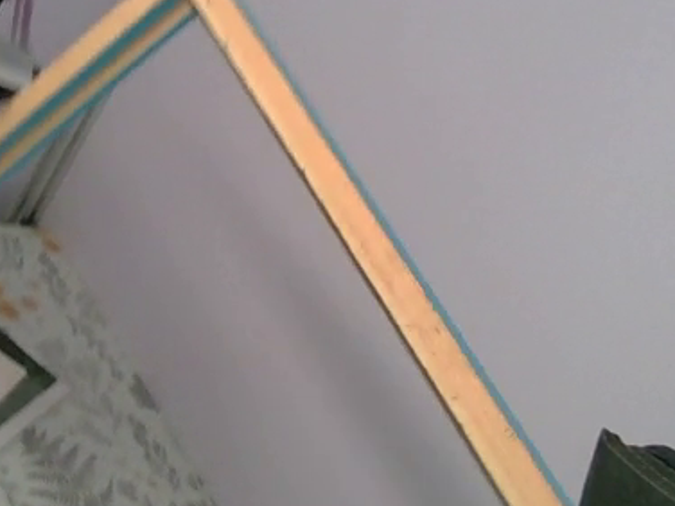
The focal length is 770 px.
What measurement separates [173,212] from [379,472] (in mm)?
378

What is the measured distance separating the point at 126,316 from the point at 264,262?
23.9 cm

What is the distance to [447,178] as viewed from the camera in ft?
2.369

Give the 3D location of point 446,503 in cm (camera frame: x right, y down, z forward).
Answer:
(8.7, 21.0, 67.5)

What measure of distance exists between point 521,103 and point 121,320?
0.537 meters

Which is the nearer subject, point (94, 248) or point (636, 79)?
point (636, 79)

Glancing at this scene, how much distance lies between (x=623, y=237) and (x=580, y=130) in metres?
0.092

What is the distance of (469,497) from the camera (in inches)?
26.08

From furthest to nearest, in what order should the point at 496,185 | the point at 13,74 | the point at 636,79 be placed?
1. the point at 496,185
2. the point at 636,79
3. the point at 13,74

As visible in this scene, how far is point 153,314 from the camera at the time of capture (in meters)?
0.904

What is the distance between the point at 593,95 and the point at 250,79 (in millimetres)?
421

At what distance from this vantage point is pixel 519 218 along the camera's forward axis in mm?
683

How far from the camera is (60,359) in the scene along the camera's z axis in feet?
2.754

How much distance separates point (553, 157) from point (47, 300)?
0.595m

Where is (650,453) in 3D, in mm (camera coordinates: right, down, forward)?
(35, 23, 96)

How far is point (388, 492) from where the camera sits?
708 millimetres

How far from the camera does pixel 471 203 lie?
709 millimetres

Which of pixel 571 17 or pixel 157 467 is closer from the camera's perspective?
pixel 571 17

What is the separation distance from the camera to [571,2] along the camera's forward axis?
0.668 meters

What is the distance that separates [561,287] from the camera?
2.168 feet

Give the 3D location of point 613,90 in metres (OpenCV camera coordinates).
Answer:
(0.209, -0.127, 0.646)

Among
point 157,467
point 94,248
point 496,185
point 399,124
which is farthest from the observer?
point 94,248

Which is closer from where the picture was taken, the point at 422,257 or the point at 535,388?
the point at 535,388
